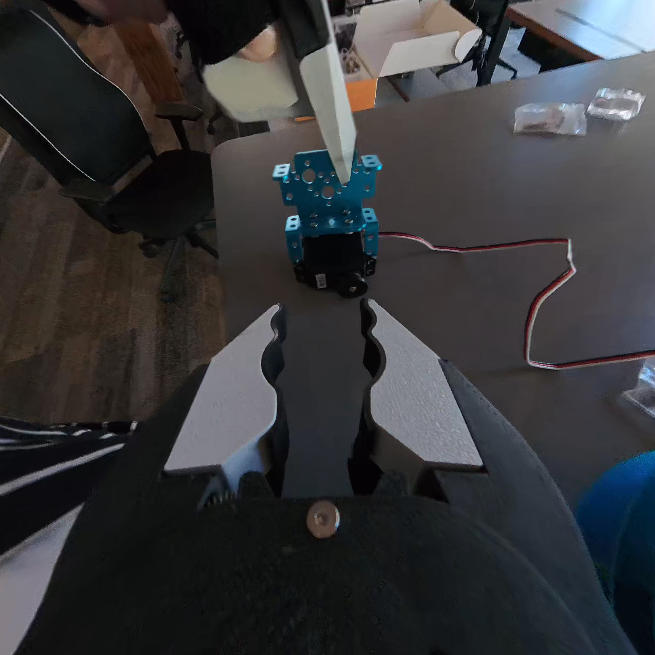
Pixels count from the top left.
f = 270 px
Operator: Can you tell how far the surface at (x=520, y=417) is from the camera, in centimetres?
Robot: About 14.7 cm.
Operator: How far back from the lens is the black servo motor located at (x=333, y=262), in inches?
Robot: About 6.8 in.
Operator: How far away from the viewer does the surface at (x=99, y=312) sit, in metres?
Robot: About 1.509 m.
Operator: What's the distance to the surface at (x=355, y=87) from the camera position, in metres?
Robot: About 0.907 m.
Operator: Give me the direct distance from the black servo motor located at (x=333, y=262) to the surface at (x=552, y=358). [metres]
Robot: About 0.141 m.
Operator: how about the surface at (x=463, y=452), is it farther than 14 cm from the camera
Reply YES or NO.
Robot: NO.
